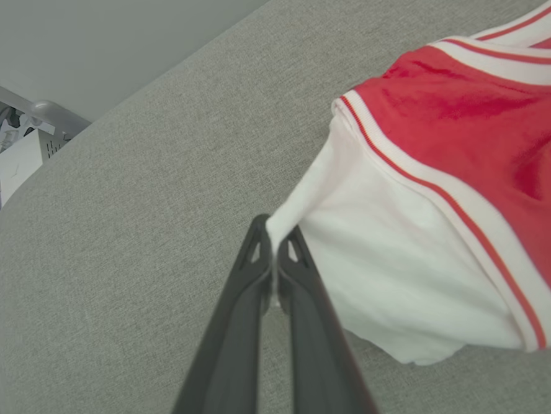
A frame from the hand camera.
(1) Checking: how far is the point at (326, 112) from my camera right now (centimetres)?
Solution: I'd say 21 centimeters.
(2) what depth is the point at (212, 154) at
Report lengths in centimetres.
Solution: The point at (212, 154) sits about 22 centimeters away.
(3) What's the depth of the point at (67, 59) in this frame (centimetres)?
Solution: 43 centimeters.
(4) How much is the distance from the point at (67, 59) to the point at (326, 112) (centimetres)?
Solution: Around 44 centimeters, point to point.
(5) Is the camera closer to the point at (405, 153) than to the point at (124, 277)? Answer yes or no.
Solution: Yes.
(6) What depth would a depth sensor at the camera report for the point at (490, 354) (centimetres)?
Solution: About 15 centimeters.
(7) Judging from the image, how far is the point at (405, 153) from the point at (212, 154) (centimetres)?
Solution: Close to 13 centimeters.
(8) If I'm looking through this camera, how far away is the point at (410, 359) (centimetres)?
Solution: About 14 centimeters from the camera.
